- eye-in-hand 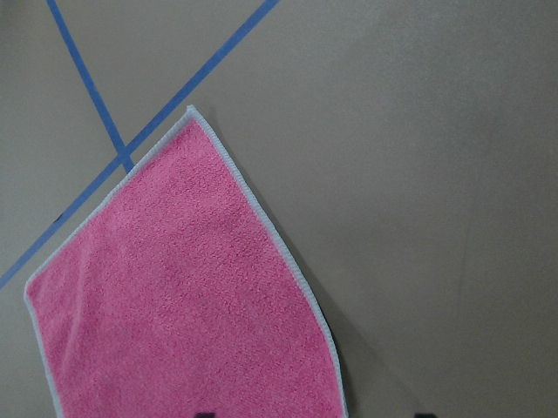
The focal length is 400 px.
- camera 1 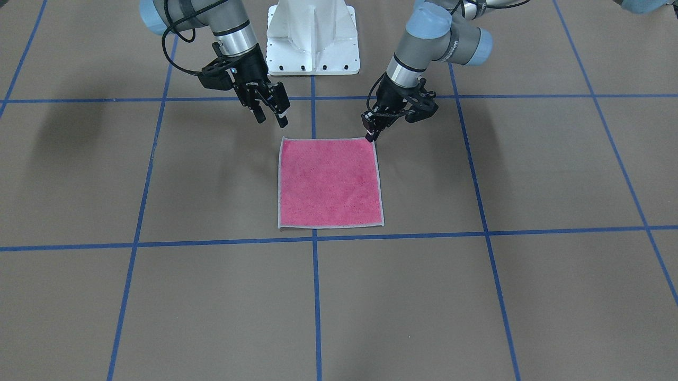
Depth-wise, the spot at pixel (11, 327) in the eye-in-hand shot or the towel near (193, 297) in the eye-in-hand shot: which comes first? towel near (193, 297) in the eye-in-hand shot
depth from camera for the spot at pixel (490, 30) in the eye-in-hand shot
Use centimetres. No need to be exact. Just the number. 22
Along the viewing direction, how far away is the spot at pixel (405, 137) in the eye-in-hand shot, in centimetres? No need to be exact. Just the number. 24
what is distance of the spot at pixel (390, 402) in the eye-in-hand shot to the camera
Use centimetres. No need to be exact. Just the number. 22
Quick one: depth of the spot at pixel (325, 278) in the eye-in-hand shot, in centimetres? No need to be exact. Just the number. 25
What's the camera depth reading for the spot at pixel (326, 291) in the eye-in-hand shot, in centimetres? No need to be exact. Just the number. 24
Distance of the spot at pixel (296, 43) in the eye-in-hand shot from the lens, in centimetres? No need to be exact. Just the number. 28
